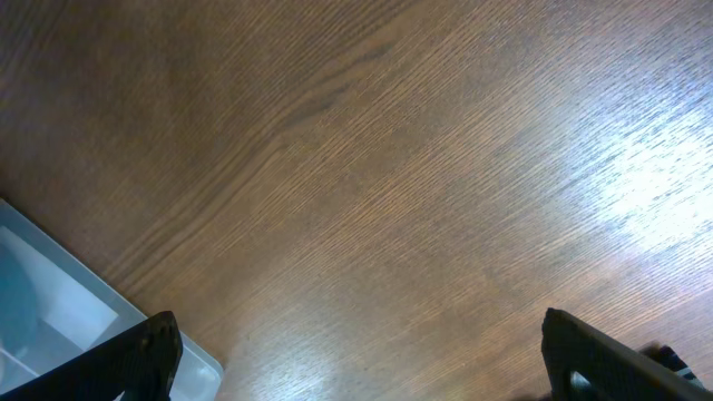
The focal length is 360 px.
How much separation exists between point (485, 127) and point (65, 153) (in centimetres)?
32.4

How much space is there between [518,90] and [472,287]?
0.499ft

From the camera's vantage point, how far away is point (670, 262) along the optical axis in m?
0.263

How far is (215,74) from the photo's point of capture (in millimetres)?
252

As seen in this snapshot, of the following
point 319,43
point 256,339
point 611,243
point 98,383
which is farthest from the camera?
point 256,339

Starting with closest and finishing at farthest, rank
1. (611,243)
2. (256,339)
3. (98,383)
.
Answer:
1. (98,383)
2. (611,243)
3. (256,339)

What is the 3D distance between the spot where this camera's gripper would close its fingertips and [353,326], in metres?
0.233

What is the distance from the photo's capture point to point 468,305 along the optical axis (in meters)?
0.295

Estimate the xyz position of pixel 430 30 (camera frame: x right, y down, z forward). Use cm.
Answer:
(4.9, -10.7, 22.8)

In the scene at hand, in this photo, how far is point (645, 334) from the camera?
28.6cm

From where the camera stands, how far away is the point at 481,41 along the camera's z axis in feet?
0.743

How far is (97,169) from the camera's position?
290mm

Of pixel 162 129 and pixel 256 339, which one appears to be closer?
pixel 162 129

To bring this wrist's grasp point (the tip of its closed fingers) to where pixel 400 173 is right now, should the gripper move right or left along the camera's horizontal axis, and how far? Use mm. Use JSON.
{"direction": "right", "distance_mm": 34}

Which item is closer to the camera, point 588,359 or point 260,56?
point 588,359

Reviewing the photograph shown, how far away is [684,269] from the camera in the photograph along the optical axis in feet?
0.864

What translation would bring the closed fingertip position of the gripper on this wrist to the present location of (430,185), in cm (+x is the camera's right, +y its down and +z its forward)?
(5.6, -4.5, 16.8)

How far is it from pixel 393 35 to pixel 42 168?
301 mm

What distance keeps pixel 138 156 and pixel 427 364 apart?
29.9 cm

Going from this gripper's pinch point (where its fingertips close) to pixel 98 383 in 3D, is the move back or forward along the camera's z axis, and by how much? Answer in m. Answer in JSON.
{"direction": "back", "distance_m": 0.025}

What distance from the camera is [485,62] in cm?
23.1

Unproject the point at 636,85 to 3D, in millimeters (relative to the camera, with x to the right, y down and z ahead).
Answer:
(178, -72, 225)

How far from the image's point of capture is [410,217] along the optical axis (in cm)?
27.3

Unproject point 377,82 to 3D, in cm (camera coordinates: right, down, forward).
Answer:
(1.6, -7.8, 24.2)

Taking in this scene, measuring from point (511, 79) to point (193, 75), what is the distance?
217mm

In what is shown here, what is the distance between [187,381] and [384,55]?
35.5 centimetres

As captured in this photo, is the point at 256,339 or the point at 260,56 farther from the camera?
the point at 256,339
